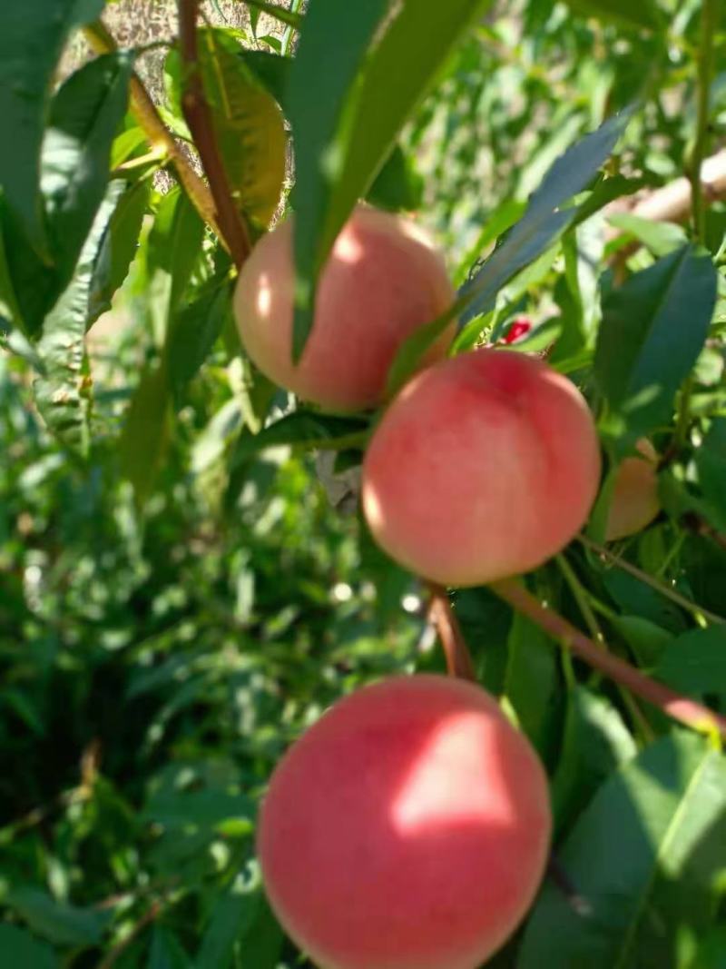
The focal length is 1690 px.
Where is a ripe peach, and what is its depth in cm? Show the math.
Position in the image: (480, 469)
Edge pixels: (386, 548), (573, 388)
Span in the image = √((573 − 386)² + (548 − 388)²) = 246 px
Actual span ≈ 6.6 cm
Distance from the camera = focal length × actual span / span in the image = 1690 × 6.6 / 246 = 45.3 cm
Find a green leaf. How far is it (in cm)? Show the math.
Position in the image: (71, 343)
Edge pixels: (57, 436), (112, 182)
Span in the image = √((112 − 57)² + (436 − 182)²) = 260 px
Actual span ≈ 9.1 cm
Distance from the camera = focal length × actual span / span in the image = 1690 × 9.1 / 260 = 59.1 cm
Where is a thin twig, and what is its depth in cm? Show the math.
Position in the image: (159, 131)
Edge pixels: (91, 24), (225, 243)
Span in the image = √((225 − 91)² + (243 − 24)²) = 257 px
Actual span ≈ 8.6 cm
Distance from the camera = focal length × actual span / span in the image = 1690 × 8.6 / 257 = 56.6 cm
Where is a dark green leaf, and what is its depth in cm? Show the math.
Position in the image: (82, 153)
Edge pixels: (60, 284), (103, 55)
Span in the image = √((103 − 60)² + (284 − 55)²) = 233 px
Actual span ≈ 6.9 cm
Distance from the camera = focal length × actual span / span in the image = 1690 × 6.9 / 233 = 50.0 cm
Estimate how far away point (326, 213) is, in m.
0.400
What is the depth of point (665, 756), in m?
0.459
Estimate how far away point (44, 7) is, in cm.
44.1
